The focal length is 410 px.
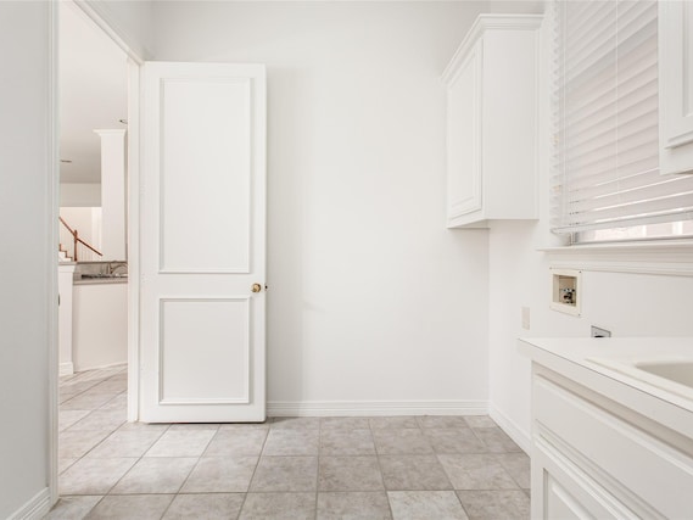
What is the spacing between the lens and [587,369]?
2.57ft

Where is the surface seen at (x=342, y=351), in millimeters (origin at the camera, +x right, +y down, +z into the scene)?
(-25, 614, 2728)

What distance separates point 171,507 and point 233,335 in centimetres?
101

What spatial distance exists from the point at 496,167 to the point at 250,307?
64.8 inches

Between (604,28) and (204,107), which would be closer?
(604,28)

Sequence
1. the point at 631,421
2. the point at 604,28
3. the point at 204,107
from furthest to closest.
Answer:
the point at 204,107 → the point at 604,28 → the point at 631,421

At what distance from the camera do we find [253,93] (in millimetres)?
2534

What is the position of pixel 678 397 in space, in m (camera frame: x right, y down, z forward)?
(0.50, 0.21, 0.62)

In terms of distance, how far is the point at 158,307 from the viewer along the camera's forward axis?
2.52 m

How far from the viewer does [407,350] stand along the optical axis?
9.00ft

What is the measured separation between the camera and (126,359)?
4.18m

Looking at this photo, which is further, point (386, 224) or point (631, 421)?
point (386, 224)

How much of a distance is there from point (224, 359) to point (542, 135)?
7.25 feet

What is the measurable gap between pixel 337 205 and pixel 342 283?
0.52 metres

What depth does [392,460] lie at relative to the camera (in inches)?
82.9

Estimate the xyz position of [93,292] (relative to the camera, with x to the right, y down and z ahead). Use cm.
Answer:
(-253, 33, 403)

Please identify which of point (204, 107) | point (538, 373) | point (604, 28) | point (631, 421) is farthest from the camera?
point (204, 107)

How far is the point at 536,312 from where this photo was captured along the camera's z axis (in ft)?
7.01

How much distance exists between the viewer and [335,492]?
1822 mm

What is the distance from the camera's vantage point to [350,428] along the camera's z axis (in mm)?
2520

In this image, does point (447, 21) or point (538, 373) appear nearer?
point (538, 373)

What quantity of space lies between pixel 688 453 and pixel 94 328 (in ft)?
15.0

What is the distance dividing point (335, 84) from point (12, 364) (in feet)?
7.50
